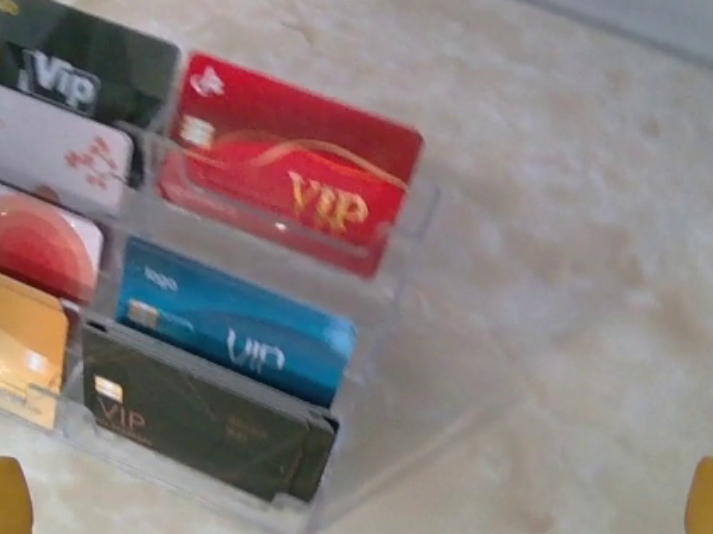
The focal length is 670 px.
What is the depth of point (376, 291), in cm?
23.2
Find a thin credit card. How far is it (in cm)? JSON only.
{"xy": [245, 327], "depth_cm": 22.8}
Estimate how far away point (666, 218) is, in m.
0.37
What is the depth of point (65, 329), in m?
0.23
